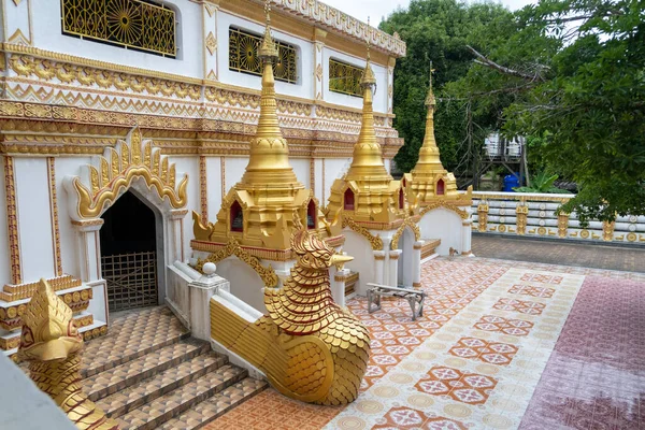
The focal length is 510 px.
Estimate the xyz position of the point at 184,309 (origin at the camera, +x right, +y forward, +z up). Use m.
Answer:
(-2.22, 8.26, -1.51)

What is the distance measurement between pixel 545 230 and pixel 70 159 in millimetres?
17505

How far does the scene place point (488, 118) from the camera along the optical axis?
26.9m

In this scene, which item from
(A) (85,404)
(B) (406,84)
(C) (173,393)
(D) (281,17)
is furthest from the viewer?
(B) (406,84)

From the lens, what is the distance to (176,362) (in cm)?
714

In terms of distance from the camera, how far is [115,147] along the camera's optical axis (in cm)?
812

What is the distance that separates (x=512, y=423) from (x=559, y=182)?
82.1ft

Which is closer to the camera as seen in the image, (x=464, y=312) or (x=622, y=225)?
(x=464, y=312)

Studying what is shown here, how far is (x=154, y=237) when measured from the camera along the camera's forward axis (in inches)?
393

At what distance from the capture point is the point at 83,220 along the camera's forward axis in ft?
24.6

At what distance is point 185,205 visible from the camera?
9203mm

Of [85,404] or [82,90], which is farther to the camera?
[82,90]

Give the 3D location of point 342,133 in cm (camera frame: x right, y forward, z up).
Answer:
(57, 1465, 231)

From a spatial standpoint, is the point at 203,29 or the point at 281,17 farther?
the point at 281,17

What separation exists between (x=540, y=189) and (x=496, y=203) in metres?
3.78

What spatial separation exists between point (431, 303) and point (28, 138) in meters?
8.46

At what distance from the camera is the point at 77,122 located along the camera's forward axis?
744cm

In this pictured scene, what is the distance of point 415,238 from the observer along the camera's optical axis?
43.0 ft

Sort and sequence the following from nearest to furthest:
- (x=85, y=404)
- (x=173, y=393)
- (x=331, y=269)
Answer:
(x=85, y=404) → (x=173, y=393) → (x=331, y=269)

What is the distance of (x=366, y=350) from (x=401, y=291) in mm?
3938

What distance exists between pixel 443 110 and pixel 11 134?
73.6 feet

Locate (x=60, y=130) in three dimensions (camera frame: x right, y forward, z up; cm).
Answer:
(-369, 725, 119)

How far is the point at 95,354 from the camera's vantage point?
6.90 meters
